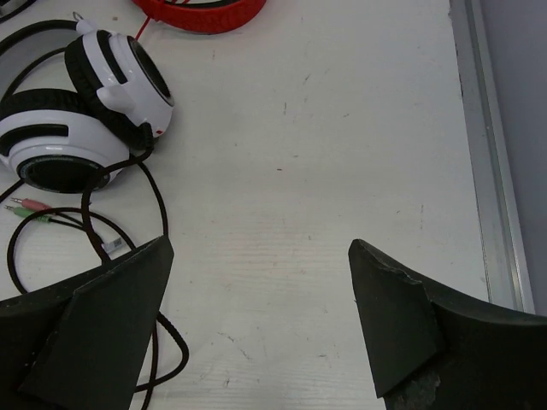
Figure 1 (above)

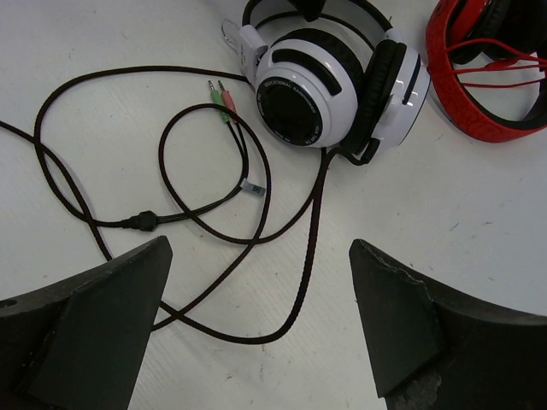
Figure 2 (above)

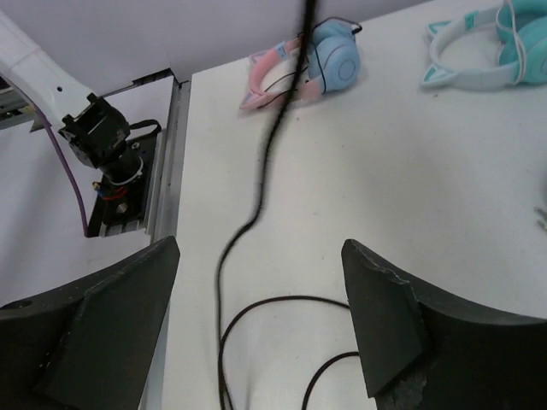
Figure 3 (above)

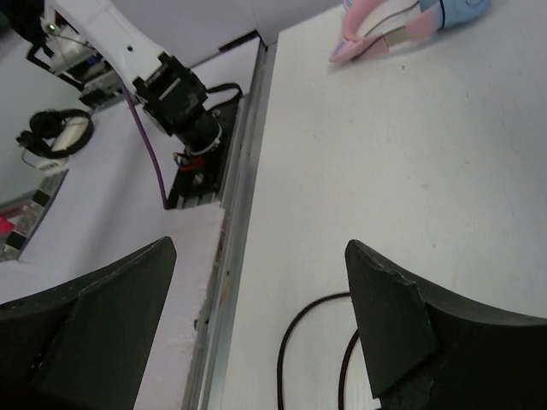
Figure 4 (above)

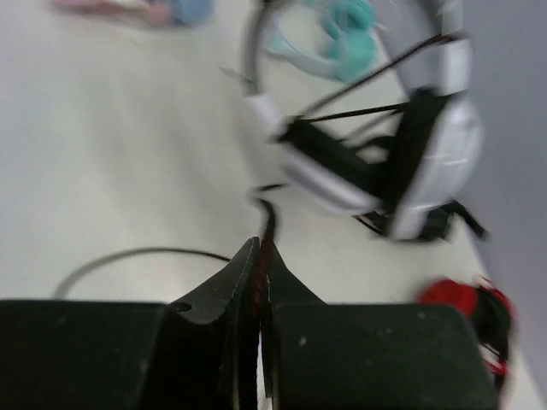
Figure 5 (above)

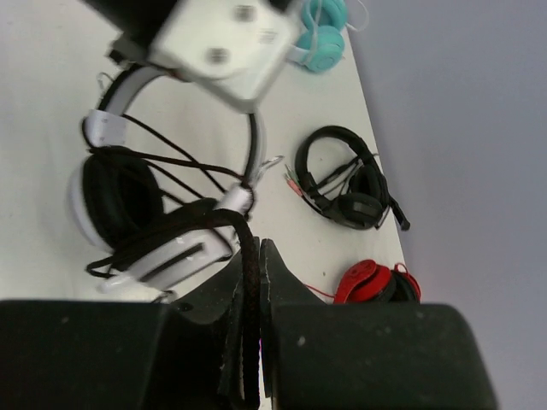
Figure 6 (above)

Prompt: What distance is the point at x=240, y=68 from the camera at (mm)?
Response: 136 millimetres

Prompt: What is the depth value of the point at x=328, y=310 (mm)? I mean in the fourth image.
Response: 306 millimetres

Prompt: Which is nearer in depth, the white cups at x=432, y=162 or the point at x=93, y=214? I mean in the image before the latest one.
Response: The white cups at x=432, y=162

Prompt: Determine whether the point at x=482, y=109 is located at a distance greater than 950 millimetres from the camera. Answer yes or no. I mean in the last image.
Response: No

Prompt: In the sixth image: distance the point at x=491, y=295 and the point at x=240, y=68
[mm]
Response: 595 millimetres

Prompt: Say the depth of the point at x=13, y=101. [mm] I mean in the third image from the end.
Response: 1947 millimetres

